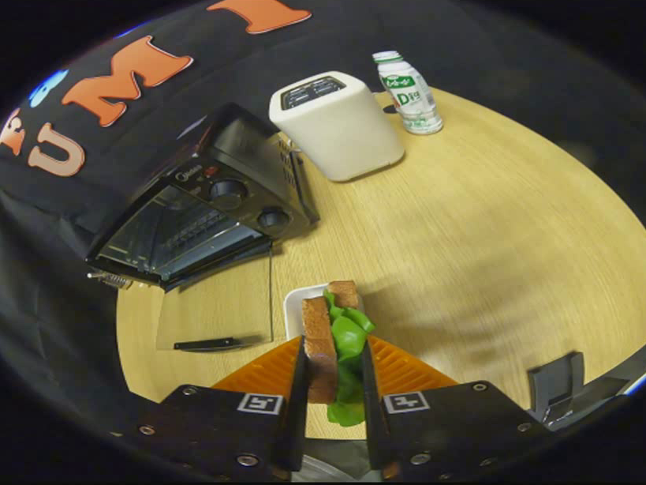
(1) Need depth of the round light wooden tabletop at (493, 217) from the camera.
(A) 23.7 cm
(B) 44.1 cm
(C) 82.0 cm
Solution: (A)
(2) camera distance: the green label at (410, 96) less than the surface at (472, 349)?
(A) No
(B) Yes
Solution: (A)
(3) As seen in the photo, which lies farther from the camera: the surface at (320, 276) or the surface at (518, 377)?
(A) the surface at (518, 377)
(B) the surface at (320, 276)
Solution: (B)
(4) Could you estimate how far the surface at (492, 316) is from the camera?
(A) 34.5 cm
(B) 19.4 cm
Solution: (B)
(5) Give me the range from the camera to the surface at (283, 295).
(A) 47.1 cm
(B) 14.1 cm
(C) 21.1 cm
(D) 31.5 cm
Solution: (D)
